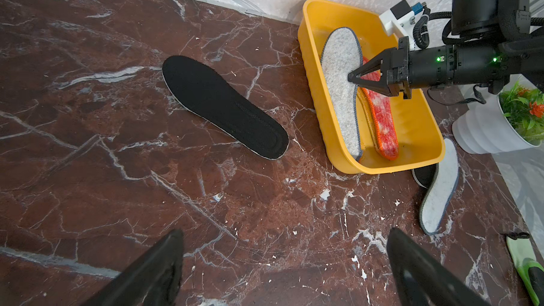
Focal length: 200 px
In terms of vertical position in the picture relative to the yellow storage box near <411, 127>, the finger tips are further down.
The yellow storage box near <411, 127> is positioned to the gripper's right.
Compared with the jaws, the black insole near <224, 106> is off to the left.
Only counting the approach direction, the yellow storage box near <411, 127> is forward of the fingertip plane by 33.3 cm.
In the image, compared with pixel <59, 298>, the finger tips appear higher.
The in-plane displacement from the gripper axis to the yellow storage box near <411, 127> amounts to 27.5 cm right and 11.8 cm down.
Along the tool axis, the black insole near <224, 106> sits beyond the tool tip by 24.3 cm.
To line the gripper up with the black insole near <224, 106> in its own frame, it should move 10.1 cm left and 3.6 cm down.
